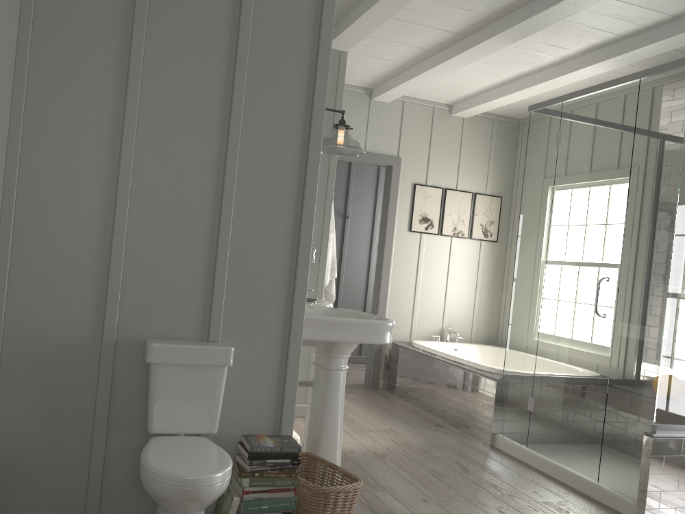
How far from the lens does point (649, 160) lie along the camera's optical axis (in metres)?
3.35

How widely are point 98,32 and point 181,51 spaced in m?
0.31

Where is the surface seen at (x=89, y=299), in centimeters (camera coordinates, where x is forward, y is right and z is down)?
(220, -95, 16)

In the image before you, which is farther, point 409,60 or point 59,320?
point 409,60

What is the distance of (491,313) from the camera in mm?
6235

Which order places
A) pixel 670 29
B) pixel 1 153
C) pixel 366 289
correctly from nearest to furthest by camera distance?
pixel 1 153
pixel 670 29
pixel 366 289

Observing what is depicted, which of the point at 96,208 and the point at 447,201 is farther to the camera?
the point at 447,201

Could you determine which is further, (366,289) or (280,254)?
(366,289)

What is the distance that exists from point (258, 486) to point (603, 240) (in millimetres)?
2427

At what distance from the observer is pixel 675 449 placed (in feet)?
10.3

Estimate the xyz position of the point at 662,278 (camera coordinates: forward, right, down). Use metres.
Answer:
(3.20, 1.62, 0.11)

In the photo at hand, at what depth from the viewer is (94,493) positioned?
2218 mm

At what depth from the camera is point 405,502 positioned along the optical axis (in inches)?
119

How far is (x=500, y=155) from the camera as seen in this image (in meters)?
6.22

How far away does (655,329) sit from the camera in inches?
126

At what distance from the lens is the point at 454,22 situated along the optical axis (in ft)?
13.3

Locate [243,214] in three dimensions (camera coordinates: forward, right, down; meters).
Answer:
(2.42, -0.40, -0.17)

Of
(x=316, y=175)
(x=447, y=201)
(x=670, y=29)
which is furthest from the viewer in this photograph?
(x=447, y=201)

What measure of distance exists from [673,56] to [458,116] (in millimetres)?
2014

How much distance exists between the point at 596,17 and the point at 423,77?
141 cm

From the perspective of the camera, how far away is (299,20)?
249 centimetres

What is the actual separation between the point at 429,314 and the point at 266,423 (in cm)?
367

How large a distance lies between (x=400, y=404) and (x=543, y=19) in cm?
315
